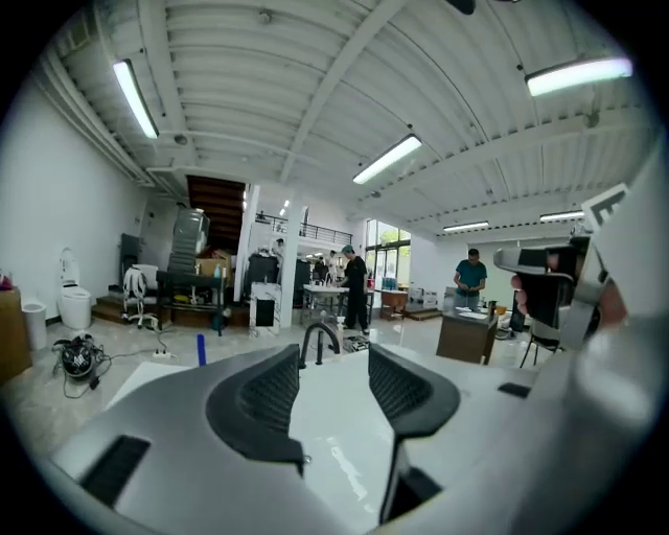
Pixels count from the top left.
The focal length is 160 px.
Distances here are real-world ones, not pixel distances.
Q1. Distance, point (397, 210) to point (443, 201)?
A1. 1.20 metres

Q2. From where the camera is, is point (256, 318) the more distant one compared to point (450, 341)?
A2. Yep

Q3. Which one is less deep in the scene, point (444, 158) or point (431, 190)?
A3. Point (444, 158)

